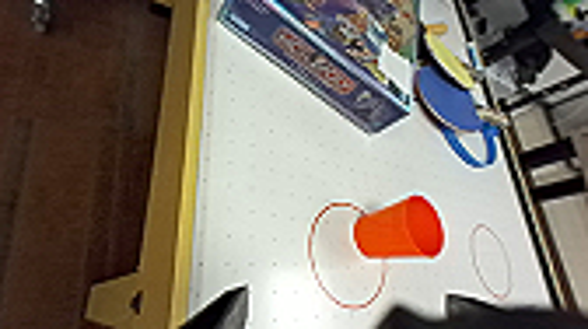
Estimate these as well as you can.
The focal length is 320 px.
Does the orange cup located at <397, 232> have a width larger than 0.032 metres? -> yes
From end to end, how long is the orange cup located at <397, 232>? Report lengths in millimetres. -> I'd say 101 millimetres.
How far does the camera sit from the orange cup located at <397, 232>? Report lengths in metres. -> 0.348 metres or so.
